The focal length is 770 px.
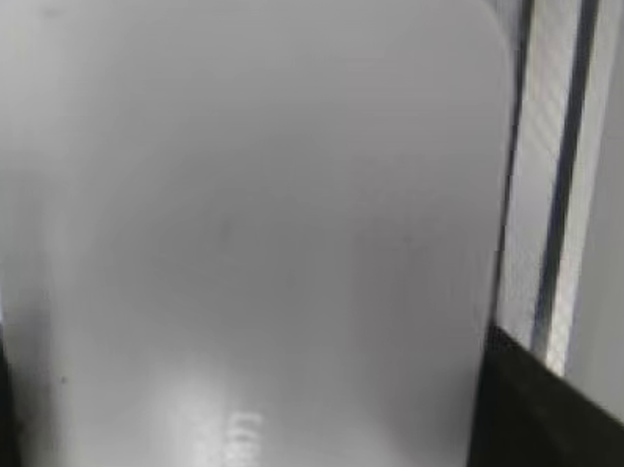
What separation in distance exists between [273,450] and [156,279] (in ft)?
0.097

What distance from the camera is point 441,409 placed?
10.4 centimetres

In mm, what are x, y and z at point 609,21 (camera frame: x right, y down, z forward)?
(68, -49, 182)

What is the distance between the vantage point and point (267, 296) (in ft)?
0.312

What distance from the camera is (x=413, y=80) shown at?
88 mm

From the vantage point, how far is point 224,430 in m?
0.102

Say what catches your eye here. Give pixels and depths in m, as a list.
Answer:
- eraser (246, 243): 0.092 m

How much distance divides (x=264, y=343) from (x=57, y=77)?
0.041 m

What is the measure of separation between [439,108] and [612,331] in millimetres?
149

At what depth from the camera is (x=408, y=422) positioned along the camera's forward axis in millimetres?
104

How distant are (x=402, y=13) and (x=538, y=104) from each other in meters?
0.101

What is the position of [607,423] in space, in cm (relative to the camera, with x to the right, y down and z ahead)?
(3.2, 2.1, 8.8)

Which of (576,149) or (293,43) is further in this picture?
(576,149)

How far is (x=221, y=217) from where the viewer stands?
0.090 metres

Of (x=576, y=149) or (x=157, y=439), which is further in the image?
(x=576, y=149)

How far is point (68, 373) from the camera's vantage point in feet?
0.318

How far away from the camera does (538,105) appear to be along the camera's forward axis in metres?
0.178
